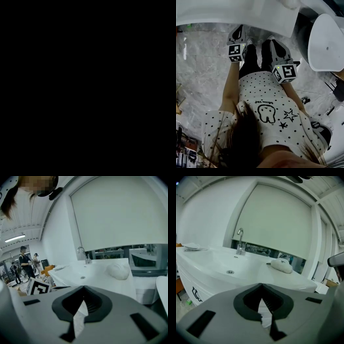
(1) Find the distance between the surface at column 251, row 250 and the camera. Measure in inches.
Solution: 53
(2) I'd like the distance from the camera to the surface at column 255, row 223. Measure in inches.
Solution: 26
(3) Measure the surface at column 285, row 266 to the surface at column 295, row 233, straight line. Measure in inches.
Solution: 31
